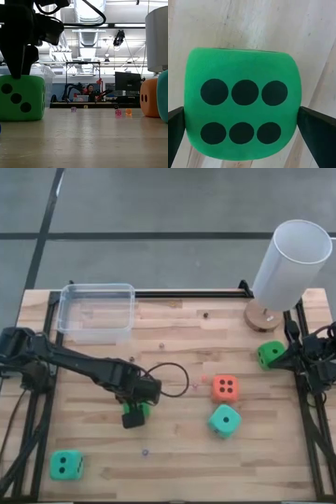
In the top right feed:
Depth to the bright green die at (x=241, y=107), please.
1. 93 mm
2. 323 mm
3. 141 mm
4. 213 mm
1.
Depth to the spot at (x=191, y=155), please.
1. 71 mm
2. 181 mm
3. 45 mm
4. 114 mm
2.
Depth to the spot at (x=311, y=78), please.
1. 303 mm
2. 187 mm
2.
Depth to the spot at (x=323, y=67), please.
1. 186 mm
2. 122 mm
1.
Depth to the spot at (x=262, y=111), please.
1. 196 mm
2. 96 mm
2.
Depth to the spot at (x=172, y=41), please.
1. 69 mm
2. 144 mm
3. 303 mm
2.
